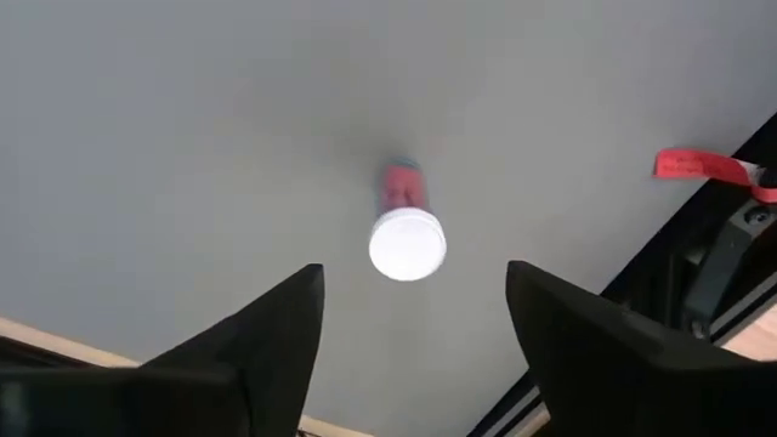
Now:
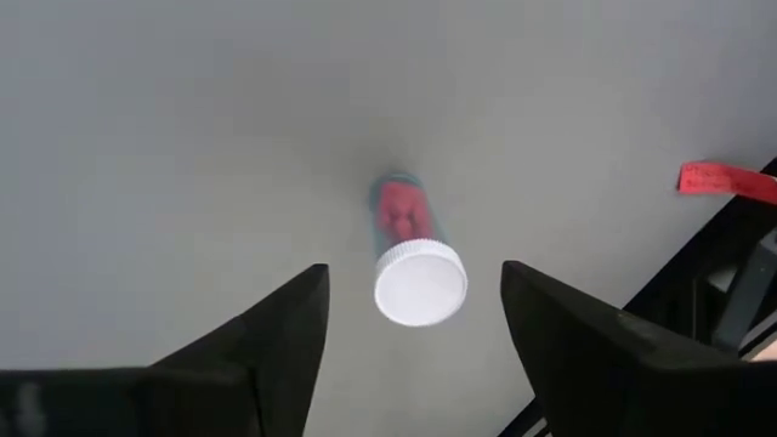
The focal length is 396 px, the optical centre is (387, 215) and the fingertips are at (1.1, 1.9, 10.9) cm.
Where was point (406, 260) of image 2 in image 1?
[395, 223]
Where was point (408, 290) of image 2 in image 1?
[398, 249]
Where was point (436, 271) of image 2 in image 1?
[420, 232]
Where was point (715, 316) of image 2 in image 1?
[687, 286]
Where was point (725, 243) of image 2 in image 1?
[700, 224]
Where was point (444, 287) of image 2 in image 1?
[428, 247]
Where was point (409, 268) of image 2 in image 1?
[398, 230]
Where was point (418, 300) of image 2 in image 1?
[406, 258]
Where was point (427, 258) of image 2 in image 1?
[413, 221]
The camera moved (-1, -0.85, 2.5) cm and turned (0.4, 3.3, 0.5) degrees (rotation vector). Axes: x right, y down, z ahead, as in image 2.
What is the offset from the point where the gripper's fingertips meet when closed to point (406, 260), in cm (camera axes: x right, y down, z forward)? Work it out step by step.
Match in image 1: (395, 223)
Lens distortion: small
Corrected for the turn = (395, 223) rotated by (-0.4, -3.3, -0.5) degrees = (372, 226)
Parallax in x = 372 − 406 = -34 px
Pixels from centre = 372 − 387 = -15 px
Depth = (focal length × move right − pixels from centre × move ahead) / parallax = (396 × (-1) − (-15) × 2.5) / (-34) = (-396 − (-37.5)) / (-34) = -358.5 / (-34) = 10.5 cm
Right of the camera = (x − centre x) × depth / focal length = (406 − 387) × 10.5 / 396 = 0.5 cm
Down from the camera = (y − centre y) × depth / focal length = (260 − 215) × 10.5 / 396 = 1.2 cm
From the fingertips = (right, down, depth) − fingertips = (0.5, 1.2, 10.5) − (1.1, 1.9, 10.9) = (-0.6, -0.7, -0.4) cm
Would the fingertips close on that exact spot? yes
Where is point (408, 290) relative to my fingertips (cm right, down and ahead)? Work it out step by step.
Match in image 1: (398, 249)
Lens distortion: small
Corrected for the turn = (398, 249) rotated by (-0.4, -3.3, -0.5) degrees = (375, 252)
Parallax in y = 252 − 290 = -38 px
Pixels from centre = 252 − 215 = 37 px
Depth = (focal length × move down − pixels from centre × move ahead) / parallax = (396 × (-0.85) − 37 × 2.5) / (-38) = (-336.6 − 92.5) / (-38) = -429.1 / (-38) = 11.3 cm
Right of the camera = (x − centre x) × depth / focal length = (408 − 387) × 11.3 / 396 = 0.6 cm
Down from the camera = (y − centre y) × depth / focal length = (290 − 215) × 11.3 / 396 = 2.1 cm
From the fingertips = (right, down, depth) − fingertips = (0.6, 2.1, 11.3) − (1.1, 1.9, 10.9) = (-0.5, 0.2, 0.4) cm
Would the fingertips close on that exact spot? yes
